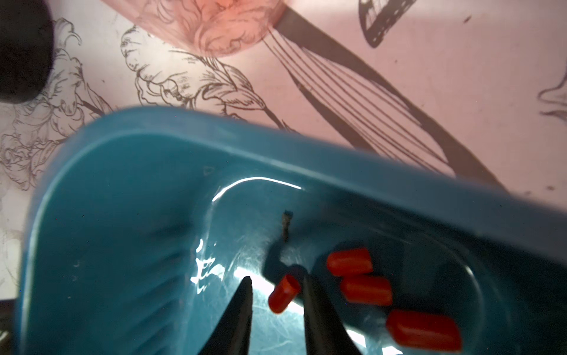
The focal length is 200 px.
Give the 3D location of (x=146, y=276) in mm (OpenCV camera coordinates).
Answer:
(-62, 45, 94)

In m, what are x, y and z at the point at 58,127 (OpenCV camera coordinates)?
(-0.168, -0.033, 0.152)

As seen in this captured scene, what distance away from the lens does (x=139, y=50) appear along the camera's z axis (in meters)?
0.124

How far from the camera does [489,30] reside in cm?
7.4

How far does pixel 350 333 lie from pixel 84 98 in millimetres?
215

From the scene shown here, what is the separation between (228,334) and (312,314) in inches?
1.21

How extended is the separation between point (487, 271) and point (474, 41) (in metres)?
0.081

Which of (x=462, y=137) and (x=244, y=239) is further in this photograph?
(x=244, y=239)

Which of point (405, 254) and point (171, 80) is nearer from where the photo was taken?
point (405, 254)

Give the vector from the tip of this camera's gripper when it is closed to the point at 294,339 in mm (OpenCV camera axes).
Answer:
(8, 28, 6)

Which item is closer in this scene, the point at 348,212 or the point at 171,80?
the point at 348,212

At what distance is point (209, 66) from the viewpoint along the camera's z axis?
0.110 m

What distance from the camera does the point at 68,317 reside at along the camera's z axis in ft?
0.231

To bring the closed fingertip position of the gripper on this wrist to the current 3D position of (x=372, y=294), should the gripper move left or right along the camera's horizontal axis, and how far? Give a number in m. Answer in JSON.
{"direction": "right", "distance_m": 0.038}

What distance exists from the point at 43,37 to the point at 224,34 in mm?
148

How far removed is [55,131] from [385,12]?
0.755 feet

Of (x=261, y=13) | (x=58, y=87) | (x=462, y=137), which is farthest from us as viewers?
(x=58, y=87)

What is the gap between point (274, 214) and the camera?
100mm

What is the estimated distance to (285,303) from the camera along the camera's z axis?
0.315ft

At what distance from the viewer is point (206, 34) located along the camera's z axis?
0.109 metres

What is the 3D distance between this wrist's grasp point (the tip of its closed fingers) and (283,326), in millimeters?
24

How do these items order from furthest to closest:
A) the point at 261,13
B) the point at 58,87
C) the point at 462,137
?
the point at 58,87 > the point at 261,13 > the point at 462,137

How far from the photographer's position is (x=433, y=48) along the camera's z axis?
79mm

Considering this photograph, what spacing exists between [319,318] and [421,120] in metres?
0.082

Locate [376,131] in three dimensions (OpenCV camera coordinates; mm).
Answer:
(43, -17, 87)

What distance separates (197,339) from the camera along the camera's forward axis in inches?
4.63

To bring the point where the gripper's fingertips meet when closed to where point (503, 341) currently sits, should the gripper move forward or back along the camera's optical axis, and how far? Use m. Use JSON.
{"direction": "back", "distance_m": 0.020}
